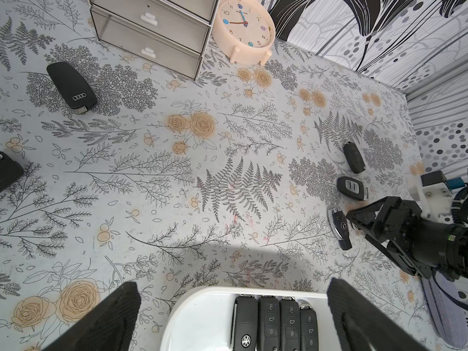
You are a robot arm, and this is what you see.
Query: To get the Audi fob located at (72,88) straight ahead of the gripper, up or down in its camera view?
Result: up
Query: What's the left-right separation from the fingertips to the Audi fob located at (72,88)? Report lengths in millimeters.
Result: left: 200 millimeters
Query: Work out how far the Audi fob located at (72,88) is from the camera's viewpoint. Report lengths in millimeters.
Result: about 249 millimeters
